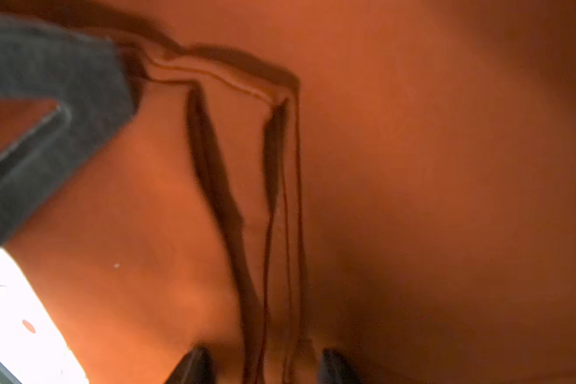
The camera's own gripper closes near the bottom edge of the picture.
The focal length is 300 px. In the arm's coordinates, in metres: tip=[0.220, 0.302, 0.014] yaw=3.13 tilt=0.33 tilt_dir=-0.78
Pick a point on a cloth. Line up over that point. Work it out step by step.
Cloth: at (398, 174)
Going straight down, the gripper lands at: (271, 370)
Error right in the image ≈ 0.033 m
Error up in the image ≈ 0.060 m
Image right, in the arm's axes = (cos(yaw), sin(yaw)) = (cos(3.13), sin(3.13)) = (-1.000, 0.012)
Image up, in the arm's axes = (-sin(yaw), cos(yaw)) = (-0.012, -1.000)
Move = error right × image right + error up × image up = 0.033 × (-1.000, 0.012) + 0.060 × (-0.012, -1.000) = (-0.034, -0.060) m
Goal = tip + move = (0.220, 0.302) + (-0.034, -0.060) = (0.186, 0.242) m
Distance to move = √((-0.034)² + (-0.060)²) = 0.069 m
Already lined up (within 0.02 m)? 0.069 ≥ 0.02, so no
